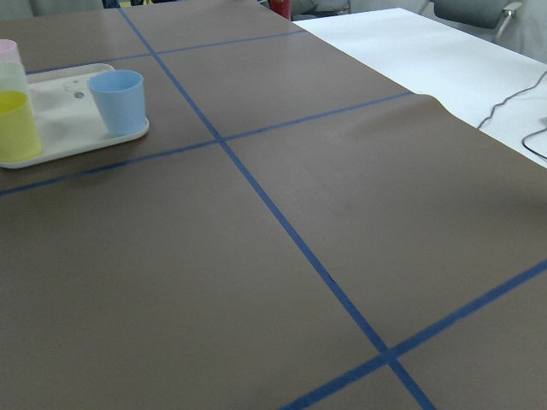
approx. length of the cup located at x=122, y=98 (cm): 10.2
